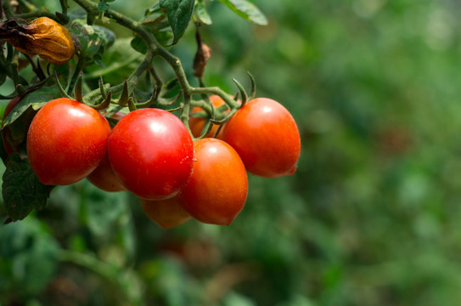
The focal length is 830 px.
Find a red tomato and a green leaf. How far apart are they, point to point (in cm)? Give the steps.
Red tomato: pixel (151, 153), depth ~ 40.1 cm
Green leaf: pixel (32, 102), depth ~ 41.3 cm
Offset in the image plane ~ 6.5 cm
Depth offset = 41.3 - 40.1 = 1.2 cm
Total distance = sqrt(offset in the image plane**2 + depth offset**2) = sqrt(6.5**2 + 1.2**2) = 6.6 cm
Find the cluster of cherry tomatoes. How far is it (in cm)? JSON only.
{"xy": [164, 155], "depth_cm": 40.2}
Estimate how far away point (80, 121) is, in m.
0.397
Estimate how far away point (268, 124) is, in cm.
45.2
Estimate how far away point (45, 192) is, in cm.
42.8
